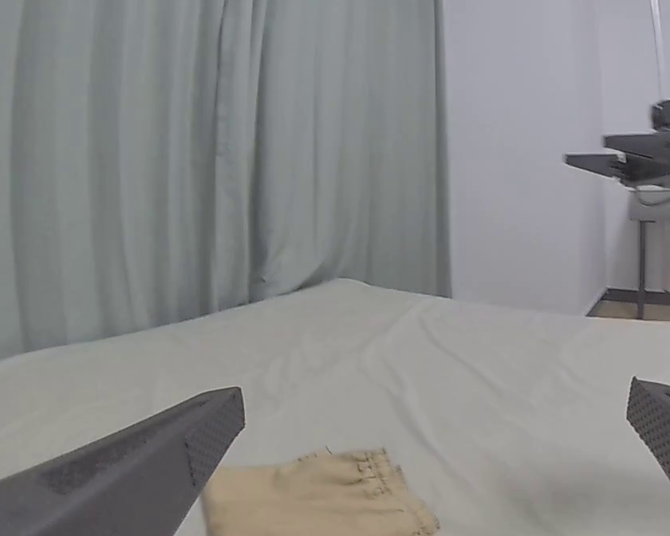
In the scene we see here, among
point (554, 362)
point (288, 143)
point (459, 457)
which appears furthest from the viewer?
point (288, 143)

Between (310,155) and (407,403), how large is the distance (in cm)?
111.2

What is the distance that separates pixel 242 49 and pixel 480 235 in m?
1.59

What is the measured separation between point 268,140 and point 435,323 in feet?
2.87

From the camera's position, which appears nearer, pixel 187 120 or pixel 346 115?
pixel 187 120

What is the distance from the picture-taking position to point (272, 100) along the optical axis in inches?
57.61

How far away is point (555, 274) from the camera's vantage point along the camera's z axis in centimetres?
199.7

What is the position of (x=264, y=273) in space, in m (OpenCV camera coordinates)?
(-0.266, 0.025, 1.600)

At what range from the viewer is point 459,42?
2.07m

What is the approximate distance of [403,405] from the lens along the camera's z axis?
0.78 m

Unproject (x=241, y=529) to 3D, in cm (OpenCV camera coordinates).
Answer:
(-11.5, 29.8, 45.1)

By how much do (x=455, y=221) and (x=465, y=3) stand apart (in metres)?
1.30

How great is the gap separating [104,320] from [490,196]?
189.1 centimetres

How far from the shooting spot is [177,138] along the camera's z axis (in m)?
1.27

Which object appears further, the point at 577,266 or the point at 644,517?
the point at 577,266

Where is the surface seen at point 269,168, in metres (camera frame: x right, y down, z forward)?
(-0.246, -0.358, 1.517)

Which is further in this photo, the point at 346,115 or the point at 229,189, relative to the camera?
the point at 346,115

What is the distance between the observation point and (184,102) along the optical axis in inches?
49.64

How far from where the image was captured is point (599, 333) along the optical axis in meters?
0.98

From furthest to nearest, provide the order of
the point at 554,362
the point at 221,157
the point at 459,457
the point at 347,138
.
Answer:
1. the point at 347,138
2. the point at 221,157
3. the point at 554,362
4. the point at 459,457

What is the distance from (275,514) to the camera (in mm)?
472

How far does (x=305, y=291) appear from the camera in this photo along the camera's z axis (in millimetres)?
1675

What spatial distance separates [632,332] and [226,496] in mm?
1024
